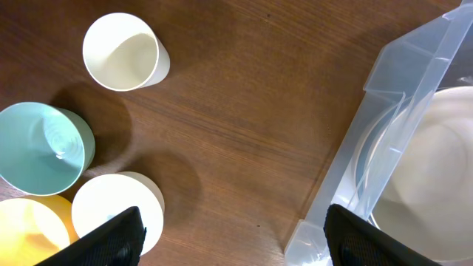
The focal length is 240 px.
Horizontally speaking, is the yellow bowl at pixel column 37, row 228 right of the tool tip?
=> no
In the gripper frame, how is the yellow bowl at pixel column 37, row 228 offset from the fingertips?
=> left 30.2 centimetres, down 21.5 centimetres, forward 18.8 centimetres
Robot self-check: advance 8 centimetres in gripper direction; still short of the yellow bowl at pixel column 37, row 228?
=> yes
